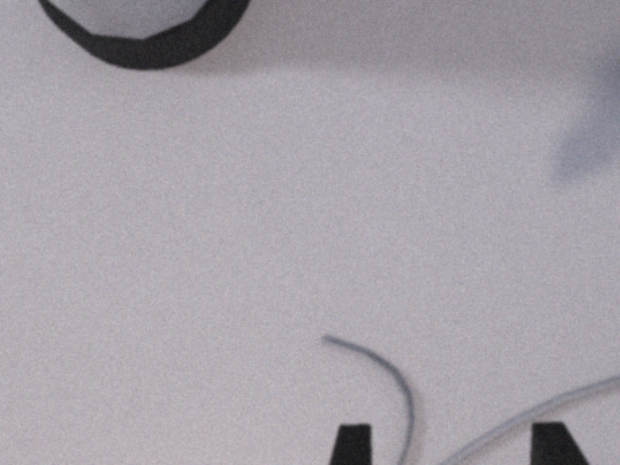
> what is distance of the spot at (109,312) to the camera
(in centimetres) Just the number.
27.6
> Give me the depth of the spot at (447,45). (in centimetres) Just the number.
27.1
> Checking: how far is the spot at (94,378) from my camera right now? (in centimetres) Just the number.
27.4
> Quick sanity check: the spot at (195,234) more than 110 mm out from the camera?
Yep
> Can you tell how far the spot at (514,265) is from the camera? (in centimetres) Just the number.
25.5
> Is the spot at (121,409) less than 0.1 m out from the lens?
Nope
